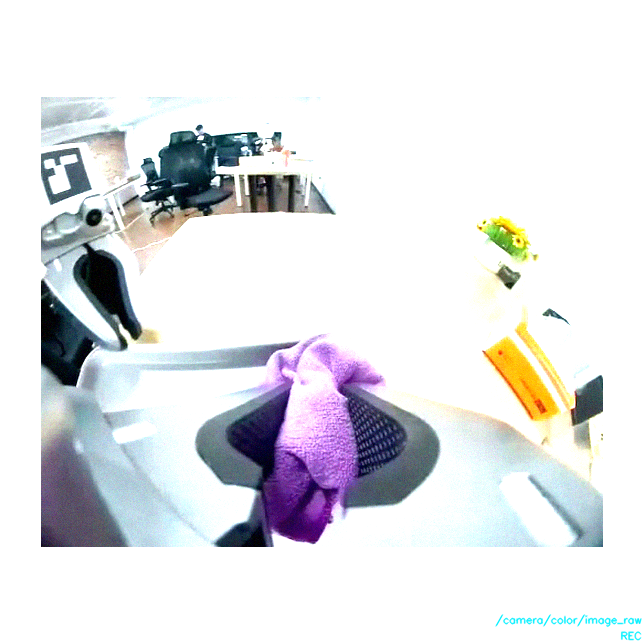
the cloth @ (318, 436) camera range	3 inches.
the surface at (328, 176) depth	81 inches.
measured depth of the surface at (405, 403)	3 inches.
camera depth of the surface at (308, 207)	92 inches.
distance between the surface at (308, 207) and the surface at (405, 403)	117 inches.
